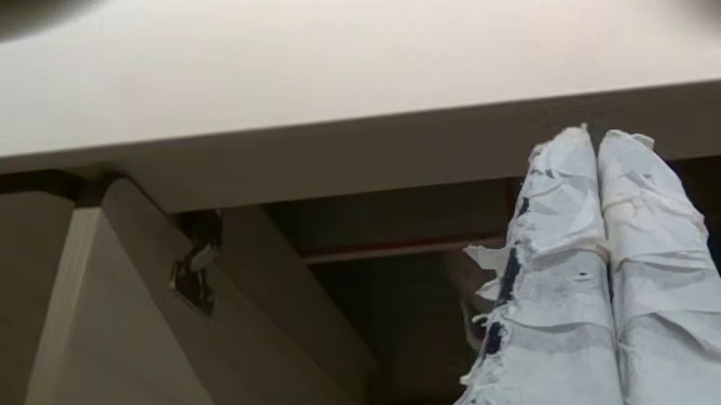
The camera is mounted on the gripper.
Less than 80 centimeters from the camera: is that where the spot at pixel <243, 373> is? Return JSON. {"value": true}
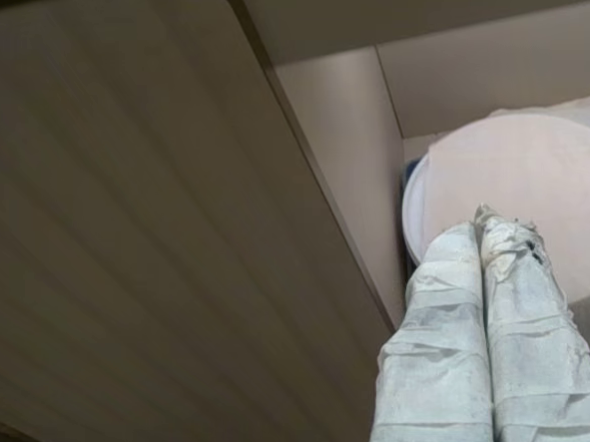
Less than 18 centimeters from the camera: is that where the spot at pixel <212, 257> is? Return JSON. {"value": false}
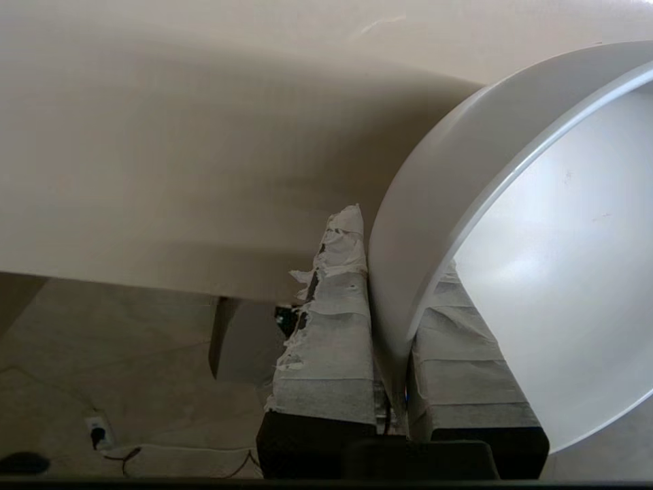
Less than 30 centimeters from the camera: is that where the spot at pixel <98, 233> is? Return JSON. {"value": true}
